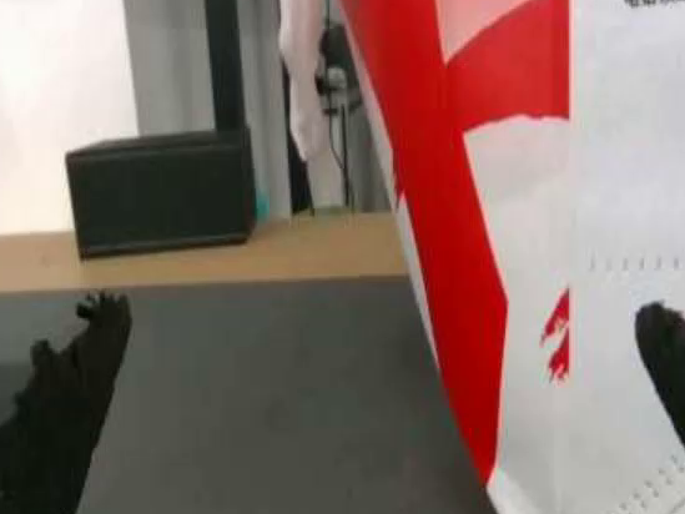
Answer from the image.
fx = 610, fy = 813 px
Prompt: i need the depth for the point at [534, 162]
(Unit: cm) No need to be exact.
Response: 20 centimetres

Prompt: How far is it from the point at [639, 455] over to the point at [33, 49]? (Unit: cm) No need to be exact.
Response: 87 centimetres

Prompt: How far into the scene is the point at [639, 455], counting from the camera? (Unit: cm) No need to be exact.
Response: 20 centimetres

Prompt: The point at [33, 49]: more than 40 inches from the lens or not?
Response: nope

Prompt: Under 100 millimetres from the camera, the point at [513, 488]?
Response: nope

